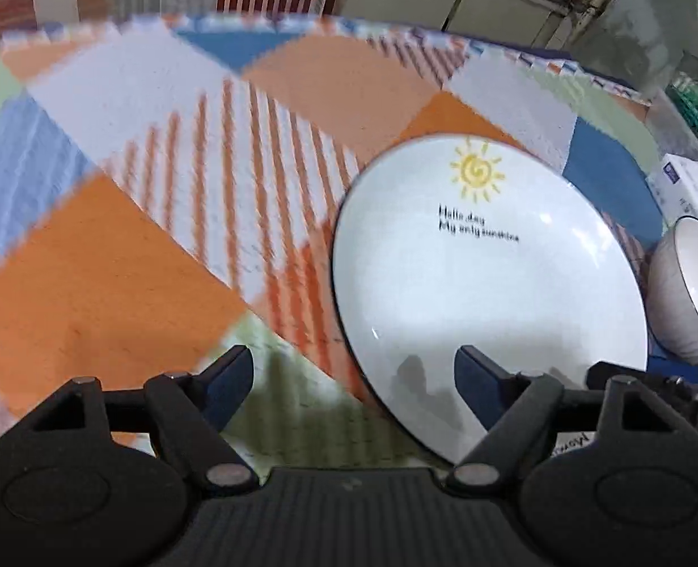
If I'm looking through this camera, how far away is pixel (149, 11), in cm? A rough figure will do.
=> 81 centimeters or so.
Which one is more distant from the lens: pixel (613, 96) or pixel (604, 269)?
=> Looks like pixel (613, 96).
Pixel (448, 403) is how far from the camera, in cm? A rough figure will do.
=> Its depth is about 19 centimeters.
Verify: pixel (510, 275) has smaller depth from the camera than pixel (323, 402). Return a boolean.
=> False
If I drew a straight line from pixel (604, 269) to pixel (613, 96), how long would it be, in cm? A rough figure will do.
=> Looks like 33 centimeters.
how far between pixel (448, 403) and pixel (323, 402)
Use cm. A rough figure will do.
=> I get 6 centimeters.
Estimate the distance from the camera to pixel (389, 351). Use cm. A rough figure will do.
=> About 19 centimeters.
Find the real distance, not the image one, between pixel (510, 275) and pixel (389, 351). Use cm. A rough figure will do.
=> ~9 centimeters
